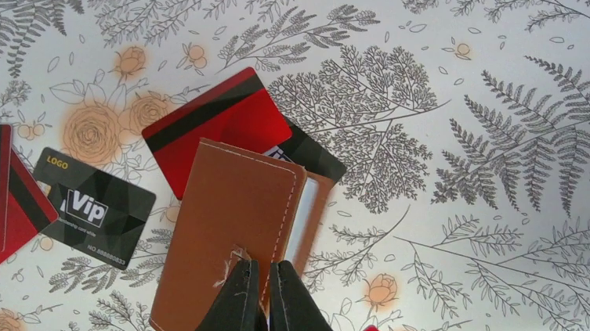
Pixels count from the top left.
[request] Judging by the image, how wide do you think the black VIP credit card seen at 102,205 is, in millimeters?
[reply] 71 mm.
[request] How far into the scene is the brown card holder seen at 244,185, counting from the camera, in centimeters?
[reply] 14 cm.
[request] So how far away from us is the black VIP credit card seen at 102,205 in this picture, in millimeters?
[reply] 222 mm.
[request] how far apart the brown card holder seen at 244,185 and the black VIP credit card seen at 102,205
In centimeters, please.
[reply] 13 cm.
